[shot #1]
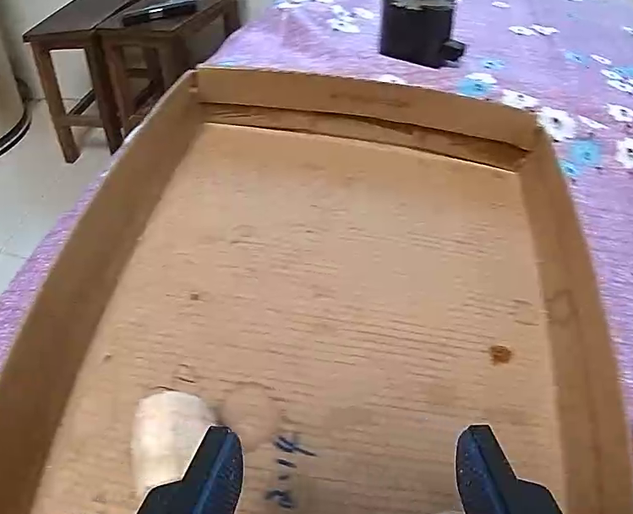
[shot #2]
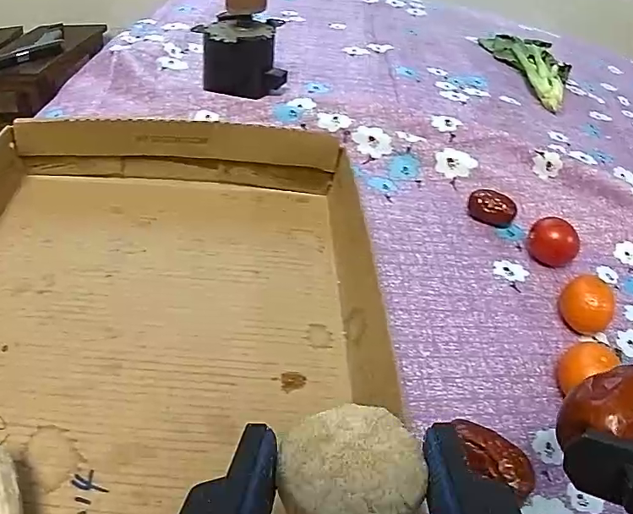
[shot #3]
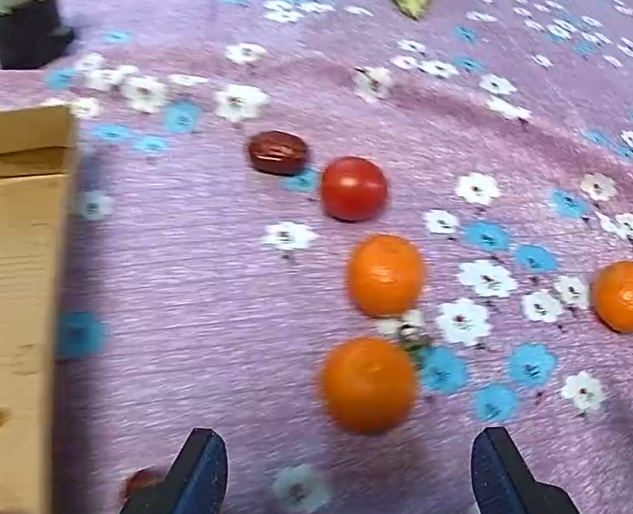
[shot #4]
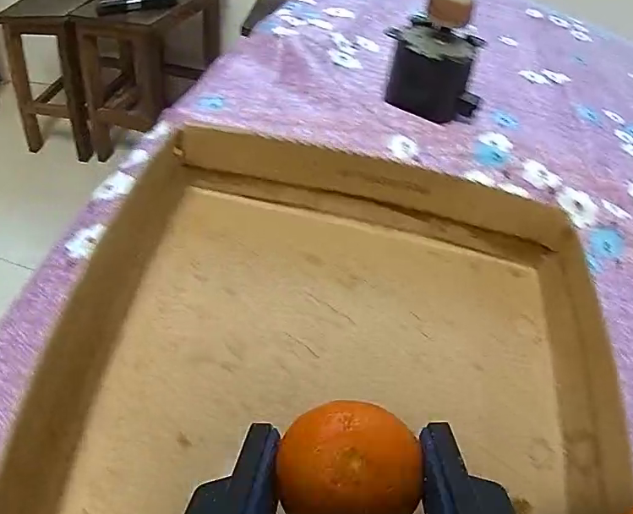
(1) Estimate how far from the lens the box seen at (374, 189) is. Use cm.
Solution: 24.9 cm
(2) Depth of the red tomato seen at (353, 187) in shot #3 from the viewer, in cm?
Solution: 22.9 cm
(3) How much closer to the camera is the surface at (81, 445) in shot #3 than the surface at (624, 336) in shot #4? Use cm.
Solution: 7.8 cm
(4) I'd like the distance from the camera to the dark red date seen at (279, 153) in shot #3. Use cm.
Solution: 25.0 cm
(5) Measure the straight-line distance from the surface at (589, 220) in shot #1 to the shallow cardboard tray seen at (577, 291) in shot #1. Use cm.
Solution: 9.1 cm
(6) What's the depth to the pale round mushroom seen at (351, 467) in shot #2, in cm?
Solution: 10.5 cm
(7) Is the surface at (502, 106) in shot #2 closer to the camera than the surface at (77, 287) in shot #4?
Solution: Nope
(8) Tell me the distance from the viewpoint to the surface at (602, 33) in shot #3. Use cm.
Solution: 46.3 cm
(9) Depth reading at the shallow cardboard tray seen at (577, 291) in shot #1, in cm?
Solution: 20.2 cm
